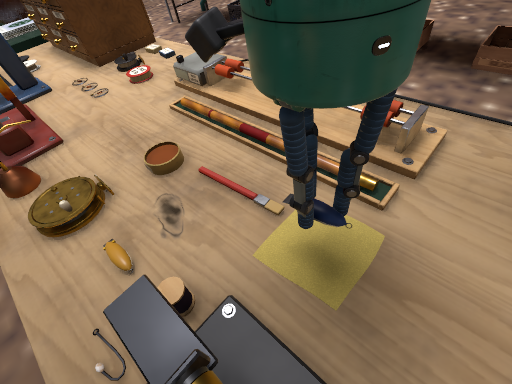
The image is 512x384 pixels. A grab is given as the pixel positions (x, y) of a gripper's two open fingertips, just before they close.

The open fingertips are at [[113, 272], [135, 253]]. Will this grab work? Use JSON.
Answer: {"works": true}

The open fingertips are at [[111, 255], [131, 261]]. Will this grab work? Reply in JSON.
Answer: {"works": false, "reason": "too_narrow"}

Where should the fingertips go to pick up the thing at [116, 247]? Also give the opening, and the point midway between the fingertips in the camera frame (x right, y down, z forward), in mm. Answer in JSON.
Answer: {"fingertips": [[107, 270], [135, 247]], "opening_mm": 44, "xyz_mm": [-187, 92, 372]}

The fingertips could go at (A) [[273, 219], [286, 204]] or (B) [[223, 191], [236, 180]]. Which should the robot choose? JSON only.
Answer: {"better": "B", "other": "slips"}

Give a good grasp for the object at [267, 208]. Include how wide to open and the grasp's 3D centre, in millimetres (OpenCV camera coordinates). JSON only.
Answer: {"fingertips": [[230, 196], [243, 183]], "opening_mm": 34, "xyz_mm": [-30, -4, 431]}

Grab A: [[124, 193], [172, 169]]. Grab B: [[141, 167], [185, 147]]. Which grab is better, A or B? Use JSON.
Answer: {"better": "B", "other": "finger_hits_object"}

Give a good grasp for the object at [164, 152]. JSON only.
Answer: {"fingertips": [[142, 171], [187, 151]]}

